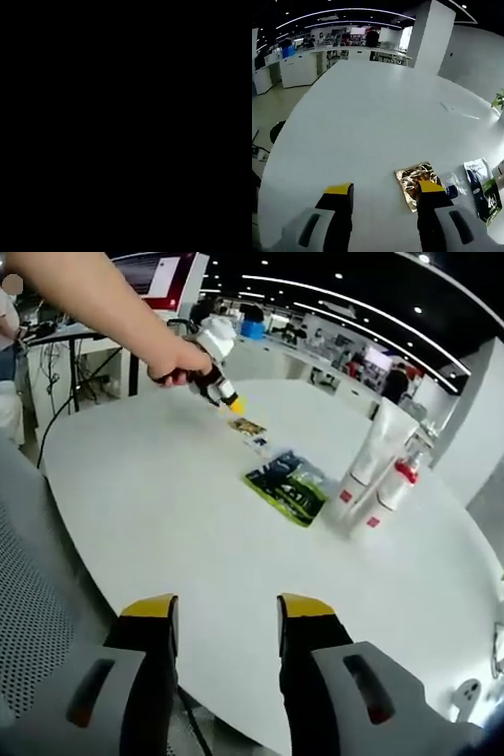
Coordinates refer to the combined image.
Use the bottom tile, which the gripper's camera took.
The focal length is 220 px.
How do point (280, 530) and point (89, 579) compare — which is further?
point (280, 530)

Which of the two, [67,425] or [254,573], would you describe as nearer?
[254,573]

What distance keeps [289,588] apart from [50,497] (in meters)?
0.309

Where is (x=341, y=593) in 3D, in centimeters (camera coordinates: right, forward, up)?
(11.1, 23.9, -10.8)

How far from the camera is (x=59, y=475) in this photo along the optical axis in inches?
8.49

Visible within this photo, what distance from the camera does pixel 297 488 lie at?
34.0cm

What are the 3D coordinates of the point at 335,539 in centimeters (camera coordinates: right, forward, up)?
(11.9, 29.8, -5.0)

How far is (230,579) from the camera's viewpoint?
0.213 metres

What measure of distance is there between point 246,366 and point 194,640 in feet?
9.961

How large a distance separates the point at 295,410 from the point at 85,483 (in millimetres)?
590

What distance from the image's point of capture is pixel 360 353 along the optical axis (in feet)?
11.844

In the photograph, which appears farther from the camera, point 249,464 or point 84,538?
point 249,464

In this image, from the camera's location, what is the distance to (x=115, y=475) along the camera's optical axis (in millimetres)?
252

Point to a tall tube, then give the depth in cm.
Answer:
(366, 466), 25.6 cm

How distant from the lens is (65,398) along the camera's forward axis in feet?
3.463

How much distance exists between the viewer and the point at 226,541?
24.2cm

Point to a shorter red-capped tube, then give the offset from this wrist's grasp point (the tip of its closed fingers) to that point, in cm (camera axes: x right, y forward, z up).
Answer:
[395, 488], offset (18.9, 11.5, 7.2)

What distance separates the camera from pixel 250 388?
653mm

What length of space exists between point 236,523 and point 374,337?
218.24 inches
